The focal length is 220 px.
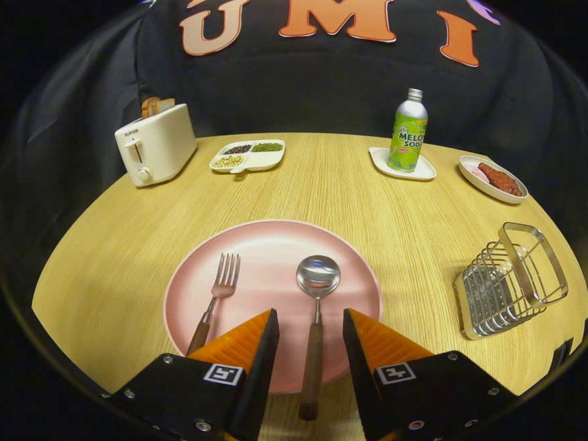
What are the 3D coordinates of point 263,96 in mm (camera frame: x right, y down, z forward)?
(-114, -484, 637)

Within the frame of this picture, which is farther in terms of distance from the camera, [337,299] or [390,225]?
[390,225]

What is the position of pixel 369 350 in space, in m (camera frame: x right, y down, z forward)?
(0.035, 0.073, 0.085)

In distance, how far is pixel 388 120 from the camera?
23.65 inches

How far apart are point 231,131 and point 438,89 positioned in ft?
2.503

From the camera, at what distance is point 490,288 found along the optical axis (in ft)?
0.477

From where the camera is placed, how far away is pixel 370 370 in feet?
0.221

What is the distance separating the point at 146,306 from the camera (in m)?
0.193

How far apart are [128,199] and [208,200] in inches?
8.97

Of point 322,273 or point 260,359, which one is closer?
point 260,359

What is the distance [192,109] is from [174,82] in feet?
0.609

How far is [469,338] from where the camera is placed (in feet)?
0.448

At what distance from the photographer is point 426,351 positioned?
0.239 feet

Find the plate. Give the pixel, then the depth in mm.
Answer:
[272, 242], 262 mm

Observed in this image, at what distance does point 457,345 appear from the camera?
135 mm

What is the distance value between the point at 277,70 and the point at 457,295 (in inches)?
31.11

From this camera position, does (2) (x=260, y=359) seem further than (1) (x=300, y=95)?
No

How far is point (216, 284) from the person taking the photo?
21.4cm
